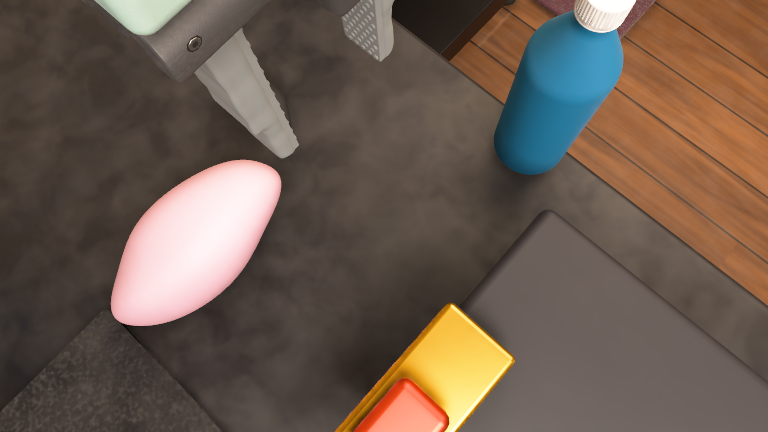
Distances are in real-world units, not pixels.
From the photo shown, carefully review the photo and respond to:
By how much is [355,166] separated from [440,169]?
8.0 cm

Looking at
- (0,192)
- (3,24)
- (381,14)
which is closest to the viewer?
(381,14)

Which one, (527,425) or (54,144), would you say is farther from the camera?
(54,144)

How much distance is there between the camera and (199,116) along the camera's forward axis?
538 mm

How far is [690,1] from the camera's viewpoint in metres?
1.391

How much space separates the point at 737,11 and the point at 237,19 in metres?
1.610

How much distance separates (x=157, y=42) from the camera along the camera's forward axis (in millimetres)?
128

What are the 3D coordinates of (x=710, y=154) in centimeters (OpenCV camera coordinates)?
(76.5, -14.4, 128.3)

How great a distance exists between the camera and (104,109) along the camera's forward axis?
54.4 cm

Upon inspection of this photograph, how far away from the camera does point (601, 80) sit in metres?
0.352

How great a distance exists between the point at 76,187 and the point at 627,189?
113.8 centimetres

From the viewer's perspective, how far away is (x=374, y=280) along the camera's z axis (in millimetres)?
488

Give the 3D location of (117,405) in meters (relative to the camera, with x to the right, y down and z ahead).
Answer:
(-0.226, 0.160, 0.464)

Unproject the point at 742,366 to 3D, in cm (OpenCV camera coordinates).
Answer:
(22.4, 9.4, 34.3)

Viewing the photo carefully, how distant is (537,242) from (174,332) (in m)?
0.322

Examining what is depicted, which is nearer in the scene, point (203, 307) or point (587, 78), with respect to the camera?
point (587, 78)

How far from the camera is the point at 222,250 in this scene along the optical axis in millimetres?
428

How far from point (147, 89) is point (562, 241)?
1.392 feet

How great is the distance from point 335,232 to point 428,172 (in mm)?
103

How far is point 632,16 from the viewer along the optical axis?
1365 millimetres

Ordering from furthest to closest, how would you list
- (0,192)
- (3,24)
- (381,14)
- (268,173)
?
(3,24)
(0,192)
(268,173)
(381,14)

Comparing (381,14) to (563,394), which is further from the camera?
(563,394)

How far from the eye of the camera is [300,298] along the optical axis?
48.6 centimetres
